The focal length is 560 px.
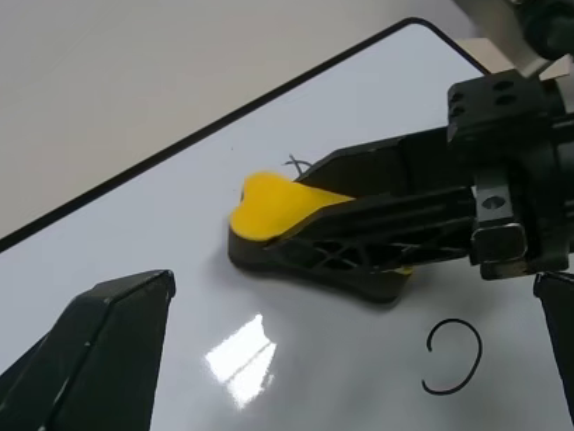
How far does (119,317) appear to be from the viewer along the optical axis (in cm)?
7.7

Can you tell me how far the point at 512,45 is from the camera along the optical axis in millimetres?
141

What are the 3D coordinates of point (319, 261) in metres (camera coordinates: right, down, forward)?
(0.011, 0.016, 0.186)

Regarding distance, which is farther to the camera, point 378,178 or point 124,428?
point 378,178

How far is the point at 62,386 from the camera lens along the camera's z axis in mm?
64

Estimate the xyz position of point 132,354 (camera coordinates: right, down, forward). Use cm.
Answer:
(-2.2, 2.0, 8.1)

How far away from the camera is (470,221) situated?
165 millimetres

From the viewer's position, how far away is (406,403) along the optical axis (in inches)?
7.30

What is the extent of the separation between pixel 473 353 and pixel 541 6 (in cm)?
12.0

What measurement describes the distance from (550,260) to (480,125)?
45mm

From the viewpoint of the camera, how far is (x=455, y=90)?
17.7 centimetres

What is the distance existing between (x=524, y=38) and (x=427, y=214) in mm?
56

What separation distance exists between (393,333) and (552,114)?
0.092 meters

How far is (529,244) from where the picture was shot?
158 millimetres

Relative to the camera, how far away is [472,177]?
169mm

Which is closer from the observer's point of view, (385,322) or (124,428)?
(124,428)

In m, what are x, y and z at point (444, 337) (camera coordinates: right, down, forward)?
(0.057, 0.045, 0.199)

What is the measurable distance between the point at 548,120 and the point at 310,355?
0.350 feet

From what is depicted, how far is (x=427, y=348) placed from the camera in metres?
0.196

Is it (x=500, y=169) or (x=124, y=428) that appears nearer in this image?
(x=124, y=428)

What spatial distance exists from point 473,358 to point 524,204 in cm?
6.8
